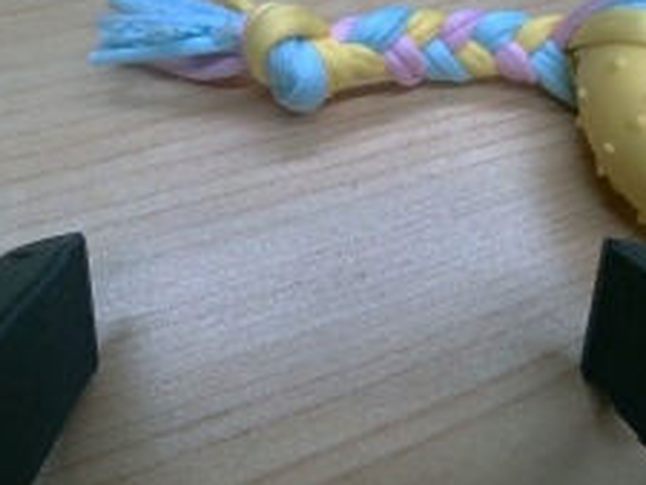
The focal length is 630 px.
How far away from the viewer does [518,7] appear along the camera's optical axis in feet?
0.471

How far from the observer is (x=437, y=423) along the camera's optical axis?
0.324 feet

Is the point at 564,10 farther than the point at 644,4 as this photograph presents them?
Yes

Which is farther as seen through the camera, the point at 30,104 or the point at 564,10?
the point at 564,10

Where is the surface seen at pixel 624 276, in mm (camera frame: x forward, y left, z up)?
(83, -39, -4)

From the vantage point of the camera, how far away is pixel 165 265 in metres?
0.108

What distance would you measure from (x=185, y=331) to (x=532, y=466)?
0.191ft

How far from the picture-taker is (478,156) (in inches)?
4.83

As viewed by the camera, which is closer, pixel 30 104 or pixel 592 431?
pixel 592 431

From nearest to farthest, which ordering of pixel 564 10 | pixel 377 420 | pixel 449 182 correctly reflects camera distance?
1. pixel 377 420
2. pixel 449 182
3. pixel 564 10

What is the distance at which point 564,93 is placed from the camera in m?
0.126

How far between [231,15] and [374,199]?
4.4 centimetres

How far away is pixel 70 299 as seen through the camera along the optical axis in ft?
0.261

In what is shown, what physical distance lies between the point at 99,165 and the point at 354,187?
0.049 m

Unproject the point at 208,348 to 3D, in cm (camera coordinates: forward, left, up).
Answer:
(10.2, 1.9, -1.7)

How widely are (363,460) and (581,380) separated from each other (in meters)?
0.038

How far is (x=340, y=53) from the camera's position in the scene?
114 mm

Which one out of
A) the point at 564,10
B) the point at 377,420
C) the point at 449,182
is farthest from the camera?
the point at 564,10

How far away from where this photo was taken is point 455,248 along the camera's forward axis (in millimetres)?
113

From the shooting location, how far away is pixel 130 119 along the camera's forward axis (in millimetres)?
122

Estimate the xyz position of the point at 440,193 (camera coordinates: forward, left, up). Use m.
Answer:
(0.118, -0.022, 0.009)
